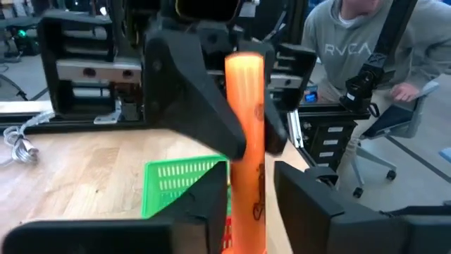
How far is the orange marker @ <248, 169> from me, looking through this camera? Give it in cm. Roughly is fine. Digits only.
10
